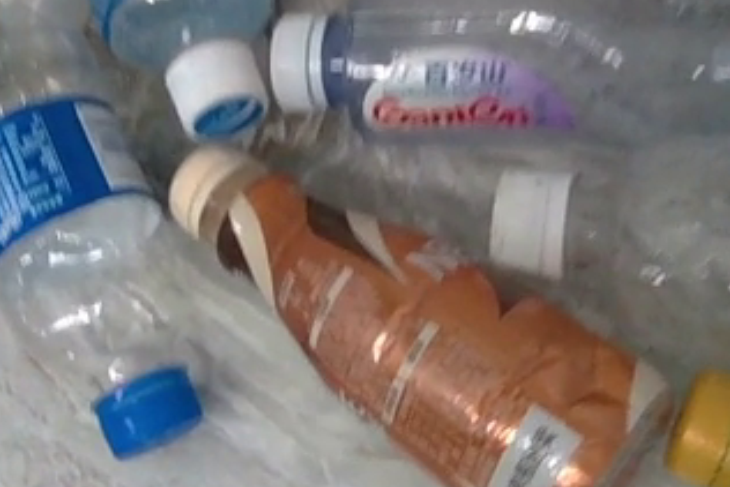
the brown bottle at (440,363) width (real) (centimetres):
4.7
